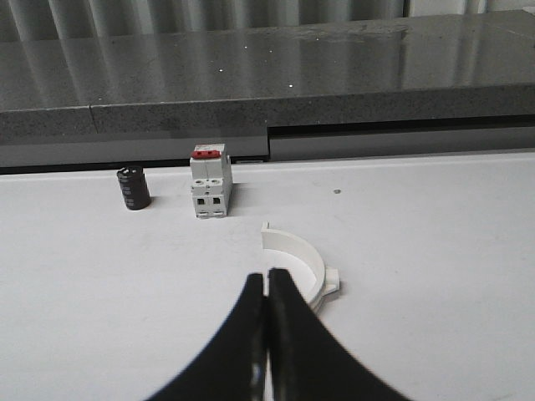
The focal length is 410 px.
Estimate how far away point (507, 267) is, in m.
0.37
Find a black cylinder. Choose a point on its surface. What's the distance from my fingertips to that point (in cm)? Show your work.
Where the fingertips would meet: at (275, 303), depth: about 11.7 cm
Black cylinder: at (130, 175), depth: about 46.8 cm
Forward = object depth - fingertip depth = 46.8 - 11.7 = 35.1 cm
Right of the fingertips: about -15.5 cm
Down from the fingertips: about -4.9 cm
Straight-line distance = sqrt(forward^2 + right^2 + down^2) = sqrt(35.1^2 + (-15.5)^2 + (-4.9)^2) = 38.7 cm
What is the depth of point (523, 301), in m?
0.33
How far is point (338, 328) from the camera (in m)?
0.32
